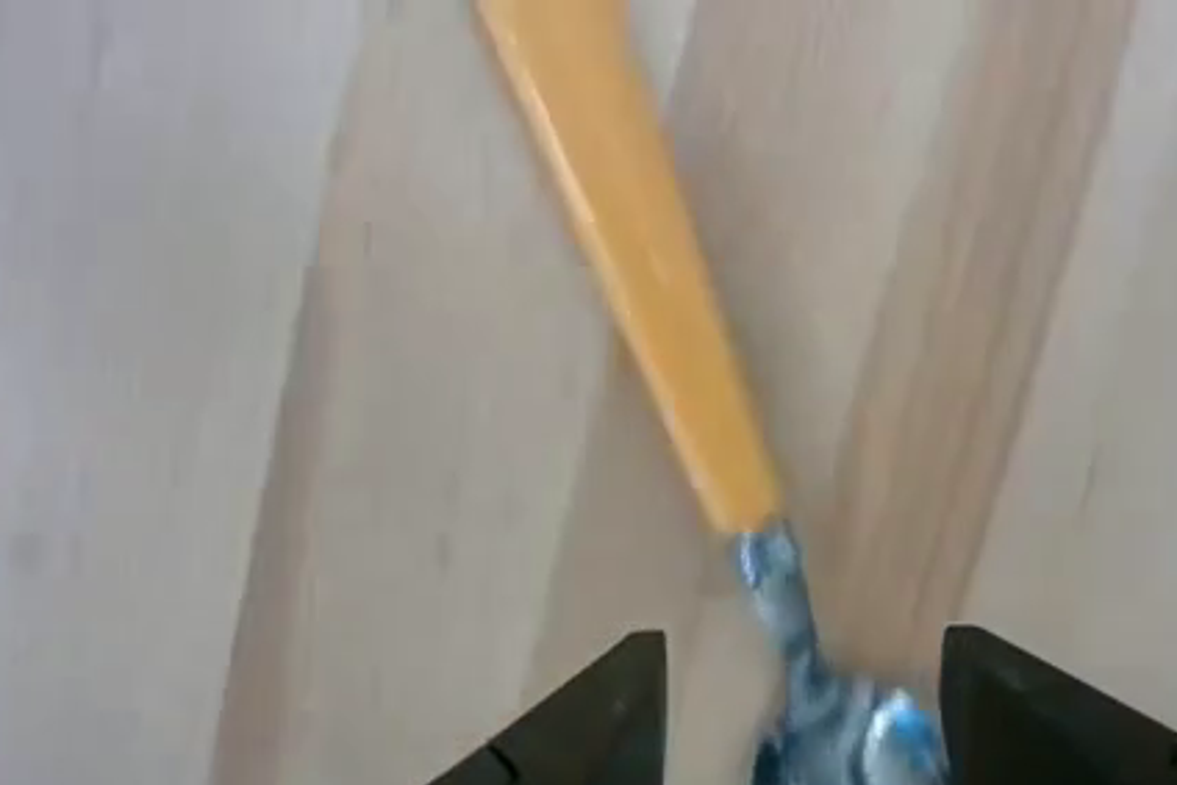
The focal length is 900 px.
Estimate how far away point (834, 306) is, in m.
0.155
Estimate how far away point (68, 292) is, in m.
0.126
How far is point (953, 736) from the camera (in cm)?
10.1
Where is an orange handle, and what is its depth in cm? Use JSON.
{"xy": [612, 206], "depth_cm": 13.5}
